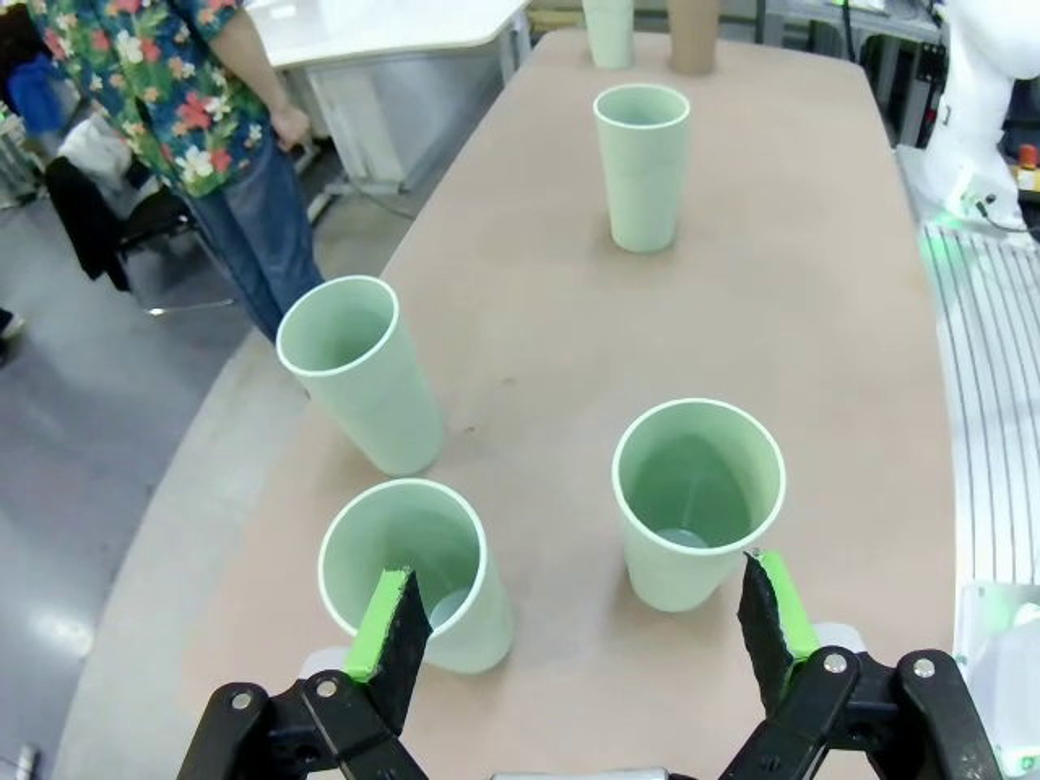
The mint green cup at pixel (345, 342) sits 43.4 centimetres from the camera.
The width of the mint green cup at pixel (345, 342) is 7.5 centimetres.
